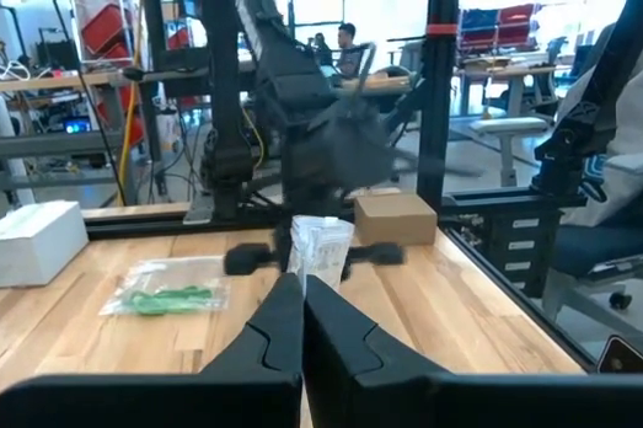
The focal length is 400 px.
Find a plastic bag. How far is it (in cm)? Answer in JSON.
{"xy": [170, 284], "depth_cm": 56.8}
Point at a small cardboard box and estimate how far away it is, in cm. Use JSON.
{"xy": [22, 250], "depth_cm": 56.7}
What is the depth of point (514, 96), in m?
3.78
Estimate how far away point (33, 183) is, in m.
2.89
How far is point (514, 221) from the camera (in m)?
0.71
